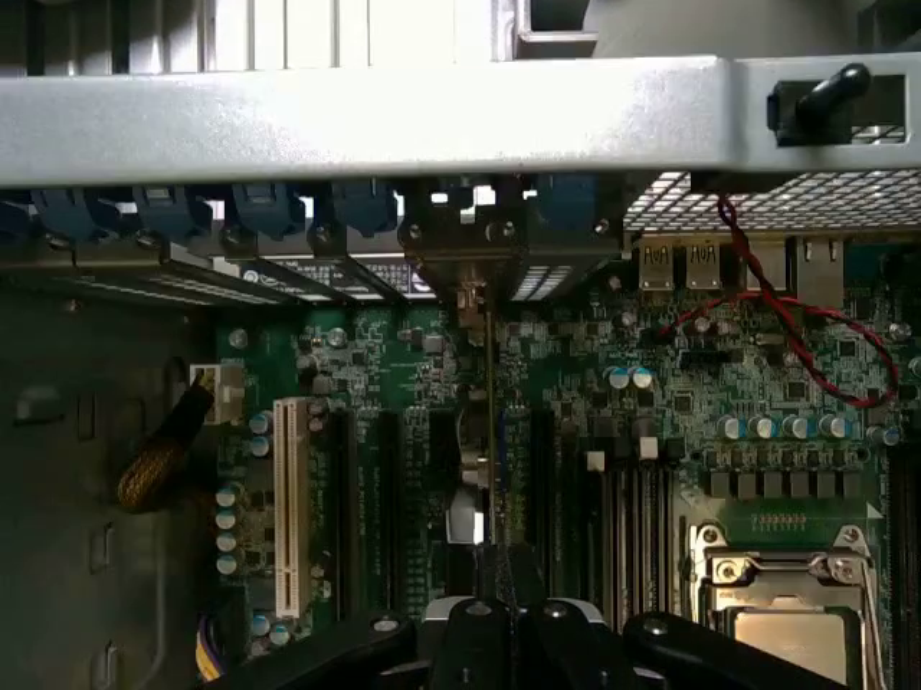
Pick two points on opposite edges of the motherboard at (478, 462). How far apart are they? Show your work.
Real size ≈ 28.0 cm
Edges: (218, 461), (903, 466)
Apparent size = sqrt((903 - 218)^2 + (466 - 461)^2) = 685 px
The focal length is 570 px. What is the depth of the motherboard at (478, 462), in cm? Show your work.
Distance = focal length * real size / apparent size = 570 * 28.0 / 685 = 23.3 cm
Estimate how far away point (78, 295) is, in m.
0.17
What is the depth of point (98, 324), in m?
0.18
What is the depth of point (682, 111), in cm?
8.1
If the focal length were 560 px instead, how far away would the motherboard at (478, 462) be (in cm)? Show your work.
Distance = focal length * real size / apparent size = 560 * 28.0 / 685 = 22.9 cm
